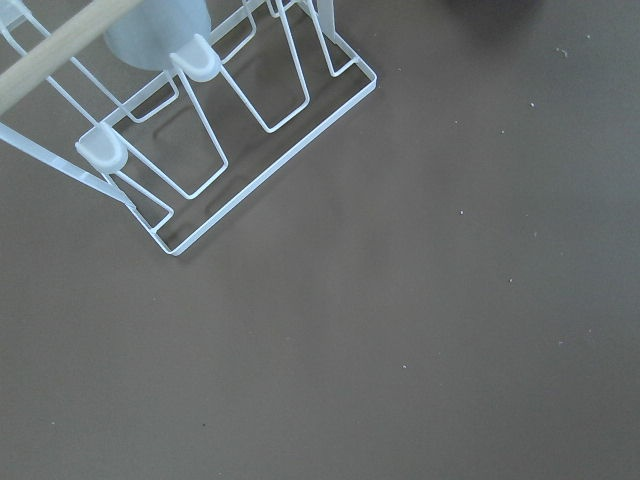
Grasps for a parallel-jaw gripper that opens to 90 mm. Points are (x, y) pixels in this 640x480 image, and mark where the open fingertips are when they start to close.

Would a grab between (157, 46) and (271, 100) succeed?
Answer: Yes

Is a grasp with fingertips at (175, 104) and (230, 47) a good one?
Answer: Yes

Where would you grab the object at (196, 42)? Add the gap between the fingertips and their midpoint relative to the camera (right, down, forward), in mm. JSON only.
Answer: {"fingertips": [[195, 141], [207, 24]], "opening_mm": 72, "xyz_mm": [-69, -93, 269]}

